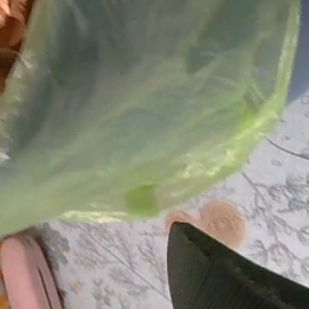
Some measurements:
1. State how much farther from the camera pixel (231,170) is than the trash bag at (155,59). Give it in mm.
Depth difference is 116 mm.
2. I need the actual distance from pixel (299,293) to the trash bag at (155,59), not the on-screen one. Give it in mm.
Approximately 89 mm.
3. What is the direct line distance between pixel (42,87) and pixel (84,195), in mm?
I get 82 mm.
